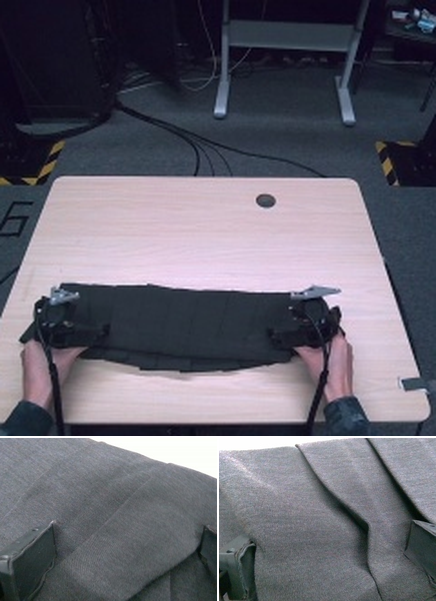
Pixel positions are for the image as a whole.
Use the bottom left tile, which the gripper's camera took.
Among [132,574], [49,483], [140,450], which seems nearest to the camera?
[132,574]

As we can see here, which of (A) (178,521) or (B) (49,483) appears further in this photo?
(B) (49,483)

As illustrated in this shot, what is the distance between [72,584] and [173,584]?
59 millimetres

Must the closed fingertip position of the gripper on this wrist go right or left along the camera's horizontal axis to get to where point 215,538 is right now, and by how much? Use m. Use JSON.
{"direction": "right", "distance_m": 0.043}

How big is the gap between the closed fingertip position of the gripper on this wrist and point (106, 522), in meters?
0.022

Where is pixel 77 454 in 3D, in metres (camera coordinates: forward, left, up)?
(0.121, 0.025, 0.053)

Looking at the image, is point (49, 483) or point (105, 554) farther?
point (49, 483)

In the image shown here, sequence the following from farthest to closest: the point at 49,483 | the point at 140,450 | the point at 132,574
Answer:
the point at 140,450 > the point at 49,483 > the point at 132,574

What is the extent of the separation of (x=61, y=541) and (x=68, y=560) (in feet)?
0.044

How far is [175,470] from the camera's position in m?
0.100

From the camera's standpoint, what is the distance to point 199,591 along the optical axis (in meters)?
0.082

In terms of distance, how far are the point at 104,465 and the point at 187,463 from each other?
0.259 feet

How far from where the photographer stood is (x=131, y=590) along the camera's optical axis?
82mm

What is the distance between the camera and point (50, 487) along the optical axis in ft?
0.362

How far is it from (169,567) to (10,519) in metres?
0.112

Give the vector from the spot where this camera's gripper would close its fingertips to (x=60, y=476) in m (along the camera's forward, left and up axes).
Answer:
(0.001, 0.049, 0.039)

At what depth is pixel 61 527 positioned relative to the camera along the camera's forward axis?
3.88 inches

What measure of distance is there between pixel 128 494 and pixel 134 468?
2.2 centimetres

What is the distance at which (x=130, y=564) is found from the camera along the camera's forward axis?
0.277ft

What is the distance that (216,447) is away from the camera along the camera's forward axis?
131mm

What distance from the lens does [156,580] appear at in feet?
0.283

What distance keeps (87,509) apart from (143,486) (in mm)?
40

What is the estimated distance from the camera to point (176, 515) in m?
0.091

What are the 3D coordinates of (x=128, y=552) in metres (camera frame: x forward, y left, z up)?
(0.086, -0.012, -0.020)

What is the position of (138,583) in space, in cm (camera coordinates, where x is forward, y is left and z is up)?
(8.3, -1.7, -3.6)

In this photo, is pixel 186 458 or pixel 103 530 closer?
pixel 103 530

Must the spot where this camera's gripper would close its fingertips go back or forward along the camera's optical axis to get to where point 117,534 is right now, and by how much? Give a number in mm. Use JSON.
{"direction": "back", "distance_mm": 21}
